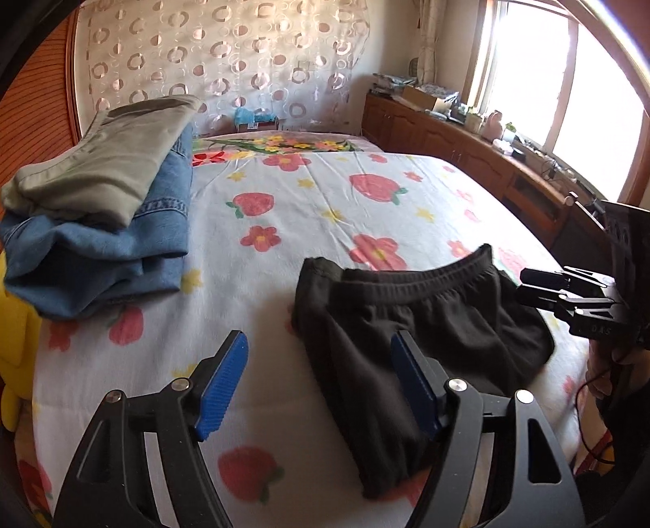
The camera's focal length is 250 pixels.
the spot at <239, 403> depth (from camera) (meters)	0.124
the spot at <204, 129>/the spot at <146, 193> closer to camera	spot at <146, 193>
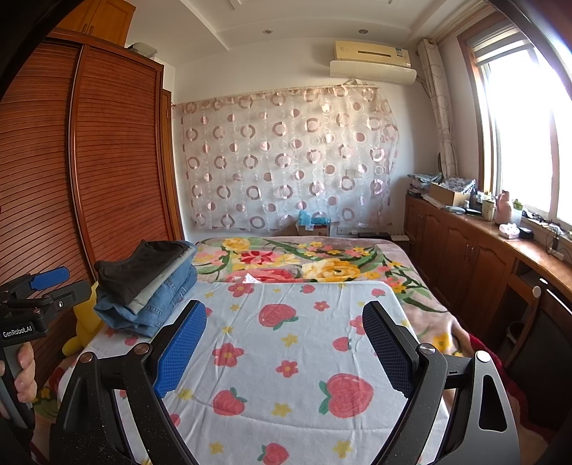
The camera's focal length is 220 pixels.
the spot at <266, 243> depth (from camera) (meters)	1.551
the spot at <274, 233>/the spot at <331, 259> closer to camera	spot at <331, 259>
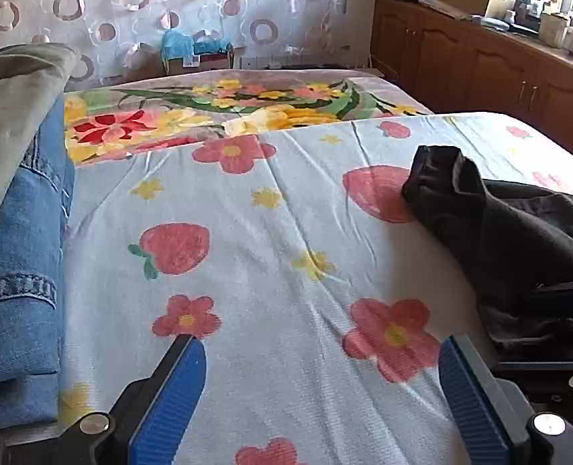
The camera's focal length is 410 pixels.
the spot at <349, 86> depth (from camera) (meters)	1.293
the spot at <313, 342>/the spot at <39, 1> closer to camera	spot at <313, 342>
